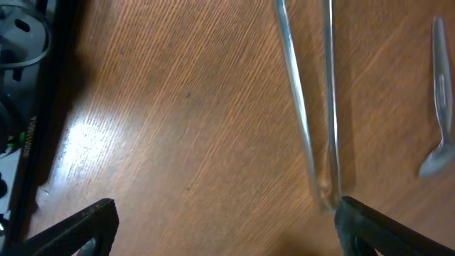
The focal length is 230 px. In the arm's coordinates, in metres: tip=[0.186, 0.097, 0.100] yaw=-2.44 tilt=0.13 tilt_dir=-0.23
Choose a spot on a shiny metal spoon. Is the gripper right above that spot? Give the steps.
Shiny metal spoon: at (441, 156)
Spot straight below the gripper: (237, 122)
Offset right in the picture ≈ 0.174 m
Offset up in the picture ≈ -0.023 m
Picture right, in the arm's axes = (cos(yaw), sin(yaw)) = (cos(-2.44), sin(-2.44)) = (-0.764, -0.645)
Picture up, in the arm's axes = (-sin(yaw), cos(yaw)) = (0.645, -0.764)
Move = offset right · picture right + offset up · picture up = 0.174 · (-0.764, -0.645) + (-0.023) · (0.645, -0.764) = (-0.148, -0.095) m
Goal = tip + move = (0.186, 0.097) + (-0.148, -0.095) = (0.038, 0.002) m
Distance to move = √((-0.148)² + (-0.095)²) = 0.176 m
Lined up (within 0.02 m)? 0.176 ≥ 0.02, so no
